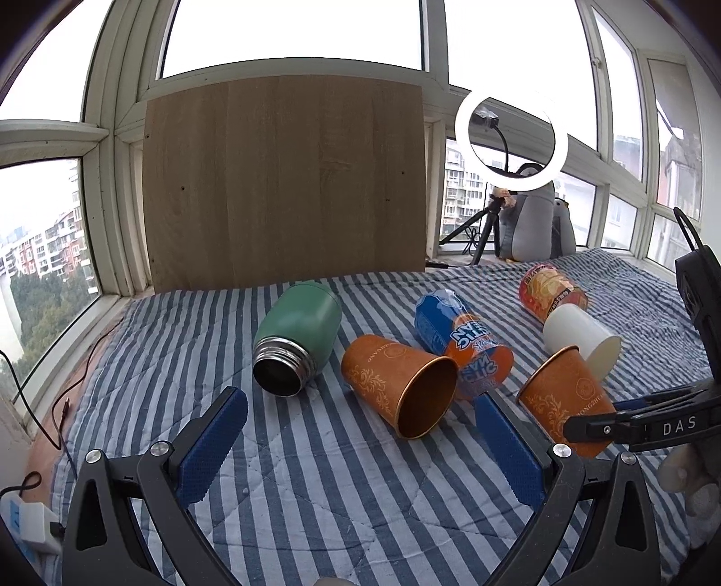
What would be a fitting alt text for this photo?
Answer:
Robot grippers reach over cups and drink containers scattered on a striped cloth beside large windows.
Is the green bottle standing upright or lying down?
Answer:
Lying down
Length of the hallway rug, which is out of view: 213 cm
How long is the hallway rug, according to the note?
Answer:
213 cm
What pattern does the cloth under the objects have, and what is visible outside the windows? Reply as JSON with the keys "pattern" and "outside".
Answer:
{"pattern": "stripes", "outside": "buildings and trees"}
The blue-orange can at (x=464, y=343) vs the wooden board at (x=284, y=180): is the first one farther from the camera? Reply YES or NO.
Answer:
NO
